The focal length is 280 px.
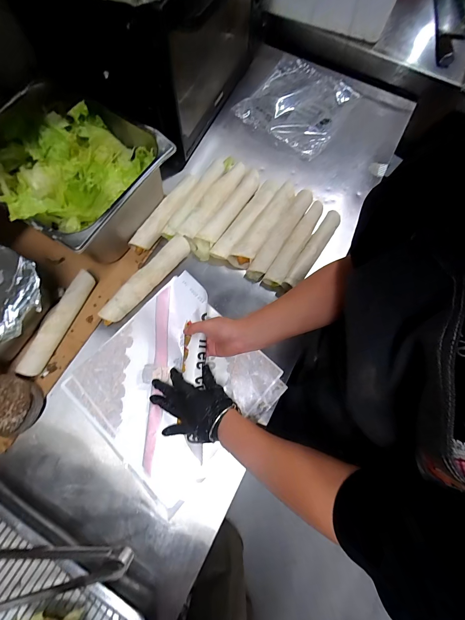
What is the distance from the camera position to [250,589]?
112.2 centimetres

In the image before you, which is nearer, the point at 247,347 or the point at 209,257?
the point at 247,347

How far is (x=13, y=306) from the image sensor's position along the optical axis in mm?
448

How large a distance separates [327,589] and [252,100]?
1.740 meters

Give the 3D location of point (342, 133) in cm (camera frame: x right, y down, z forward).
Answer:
(27.7, -44.4, 71.3)

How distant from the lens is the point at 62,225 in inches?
20.46

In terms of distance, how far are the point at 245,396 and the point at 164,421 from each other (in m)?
0.153

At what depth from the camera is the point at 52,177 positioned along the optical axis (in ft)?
1.626

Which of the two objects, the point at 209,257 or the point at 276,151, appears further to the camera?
the point at 276,151

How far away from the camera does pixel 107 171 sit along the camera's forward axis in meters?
0.526

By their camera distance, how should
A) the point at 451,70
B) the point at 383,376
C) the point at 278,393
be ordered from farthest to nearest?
the point at 451,70 > the point at 278,393 > the point at 383,376

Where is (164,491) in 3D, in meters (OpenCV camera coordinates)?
(-0.114, 0.304, 0.474)

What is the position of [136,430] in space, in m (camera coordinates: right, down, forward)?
(-0.171, 0.214, 0.503)

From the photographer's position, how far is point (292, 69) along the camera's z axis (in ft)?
2.485

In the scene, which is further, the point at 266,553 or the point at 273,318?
the point at 266,553

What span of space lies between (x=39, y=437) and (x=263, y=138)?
2.588 feet

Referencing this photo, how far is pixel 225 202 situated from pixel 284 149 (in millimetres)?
223

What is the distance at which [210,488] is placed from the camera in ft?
1.564

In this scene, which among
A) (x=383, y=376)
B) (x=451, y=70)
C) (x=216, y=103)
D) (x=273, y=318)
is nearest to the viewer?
(x=383, y=376)

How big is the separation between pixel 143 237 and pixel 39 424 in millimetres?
388

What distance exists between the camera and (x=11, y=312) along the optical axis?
0.443 meters

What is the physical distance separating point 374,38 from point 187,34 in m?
0.608

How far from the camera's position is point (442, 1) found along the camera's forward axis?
30.91 inches
